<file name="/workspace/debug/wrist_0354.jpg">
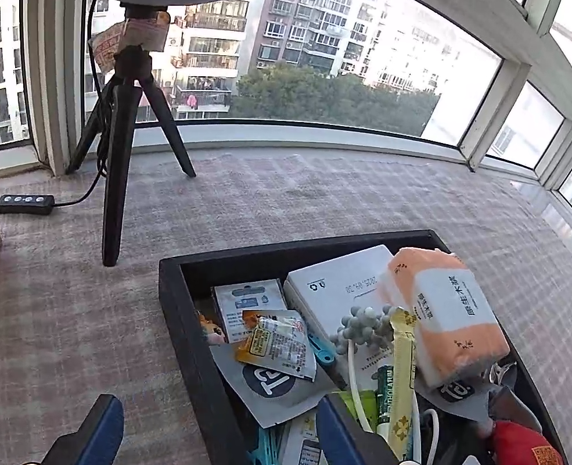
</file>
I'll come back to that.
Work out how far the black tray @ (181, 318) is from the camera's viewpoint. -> approximately 9 in
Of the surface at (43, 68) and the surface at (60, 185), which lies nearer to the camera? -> the surface at (43, 68)
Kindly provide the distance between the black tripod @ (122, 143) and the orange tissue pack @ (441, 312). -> approximately 11 in
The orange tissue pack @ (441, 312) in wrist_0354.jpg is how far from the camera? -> approximately 10 in
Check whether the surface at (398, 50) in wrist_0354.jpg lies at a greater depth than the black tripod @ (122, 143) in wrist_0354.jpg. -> yes
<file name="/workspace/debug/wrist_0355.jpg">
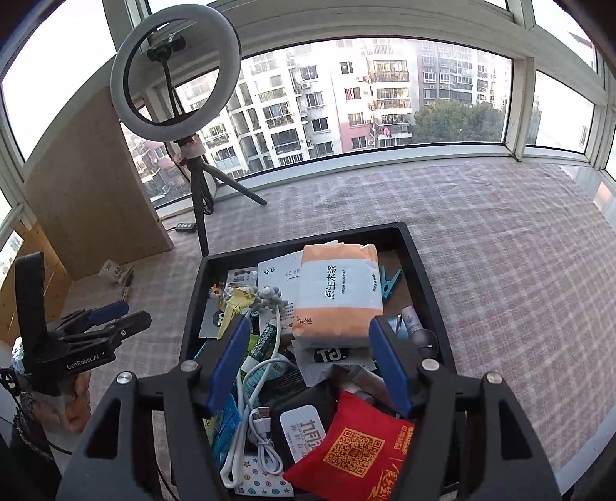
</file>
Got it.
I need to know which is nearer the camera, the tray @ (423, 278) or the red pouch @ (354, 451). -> the red pouch
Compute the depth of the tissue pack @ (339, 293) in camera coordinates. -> approximately 9 in
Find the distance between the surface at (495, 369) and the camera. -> approximately 8 in
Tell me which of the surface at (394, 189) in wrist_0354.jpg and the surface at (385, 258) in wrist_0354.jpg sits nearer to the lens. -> the surface at (385, 258) in wrist_0354.jpg
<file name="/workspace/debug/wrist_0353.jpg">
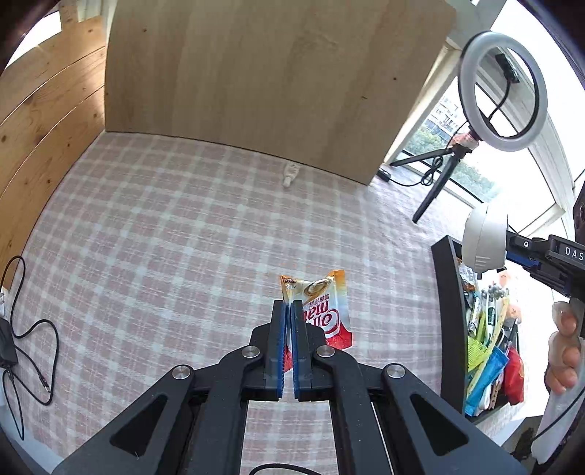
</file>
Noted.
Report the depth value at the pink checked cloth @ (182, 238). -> approximately 10 in
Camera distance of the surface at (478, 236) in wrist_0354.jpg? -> approximately 23 in
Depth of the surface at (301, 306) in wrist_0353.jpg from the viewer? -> approximately 4 in
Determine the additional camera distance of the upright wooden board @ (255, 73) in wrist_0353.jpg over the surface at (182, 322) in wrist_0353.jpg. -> approximately 2 in
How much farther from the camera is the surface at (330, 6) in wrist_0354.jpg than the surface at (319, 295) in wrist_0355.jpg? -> 9 in
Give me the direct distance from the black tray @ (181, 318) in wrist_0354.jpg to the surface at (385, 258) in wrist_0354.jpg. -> approximately 8 in
